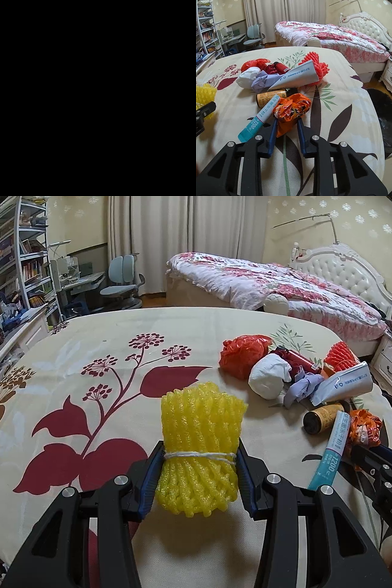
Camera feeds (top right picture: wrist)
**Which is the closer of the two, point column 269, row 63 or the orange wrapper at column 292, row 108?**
The orange wrapper at column 292, row 108.

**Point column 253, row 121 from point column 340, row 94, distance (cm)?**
Around 17.4 centimetres.

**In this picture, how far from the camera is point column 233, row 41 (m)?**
Around 1.433 metres.

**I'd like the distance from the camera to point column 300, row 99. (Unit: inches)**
Around 5.0 inches.

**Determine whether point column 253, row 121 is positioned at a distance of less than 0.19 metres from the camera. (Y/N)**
Y.

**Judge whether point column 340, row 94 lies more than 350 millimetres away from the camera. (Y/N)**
N.

